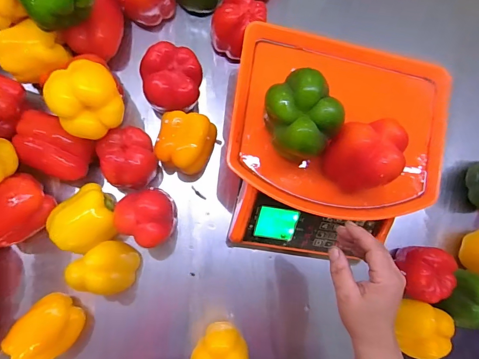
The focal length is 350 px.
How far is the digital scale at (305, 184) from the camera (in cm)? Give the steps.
Edge pixels: (310, 32), (310, 257)
Real size ~ 30.8 cm
Size in pixels = 257 - 32 = 225 px
Distance = focal length * real size / size in pixels = 350 * 30.8 / 225 = 47.9 cm
